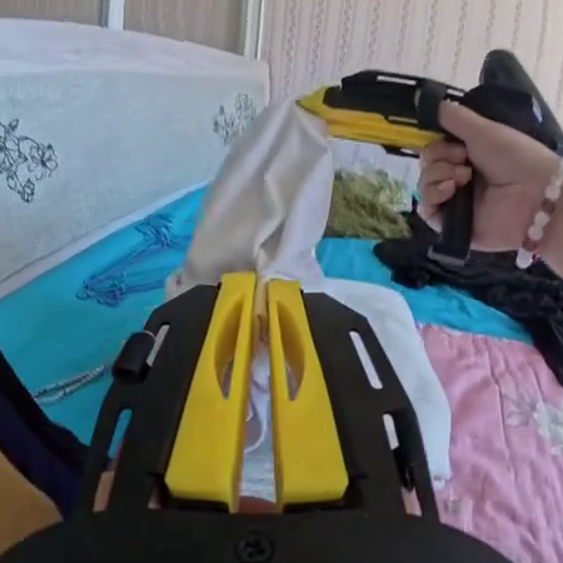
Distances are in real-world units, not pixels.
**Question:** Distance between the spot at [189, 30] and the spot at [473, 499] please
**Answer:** 2.217 metres

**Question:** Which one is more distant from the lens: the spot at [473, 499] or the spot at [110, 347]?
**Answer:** the spot at [110, 347]

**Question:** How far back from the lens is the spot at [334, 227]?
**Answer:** 0.999 metres

